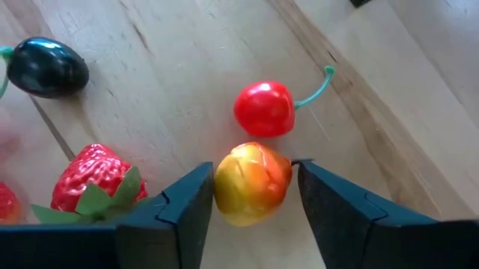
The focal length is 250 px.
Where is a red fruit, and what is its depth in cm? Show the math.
Pixel: (97, 167)
Edge pixels: (67, 211), (111, 151)
Span in the image = √((111 - 67)² + (211 - 151)²) = 74 px
True span ≈ 2.6 cm
Depth = focal length × true span / span in the image = 250 × 2.6 / 74 = 8.8 cm
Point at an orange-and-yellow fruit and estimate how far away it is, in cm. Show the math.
Pixel: (253, 175)
Edge pixels: (231, 223), (267, 148)
Span in the image = √((267 - 231)² + (223 - 148)²) = 83 px
True span ≈ 3.2 cm
Depth = focal length × true span / span in the image = 250 × 3.2 / 83 = 9.6 cm
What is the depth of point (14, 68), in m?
0.091
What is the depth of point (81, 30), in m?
0.113
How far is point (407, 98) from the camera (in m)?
0.124
